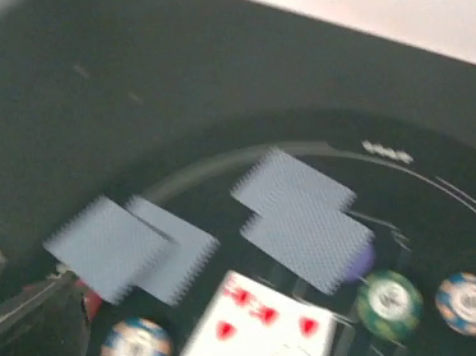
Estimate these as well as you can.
Operator: Which way, left or right, should the green chip at (388, 303) be dragged across the image to reach the blue-white chip at (470, 303)?
Robot: Right
Operator: In the robot's view, is the green chip at (388, 303) narrower than 20mm? Answer yes or no.
Robot: No
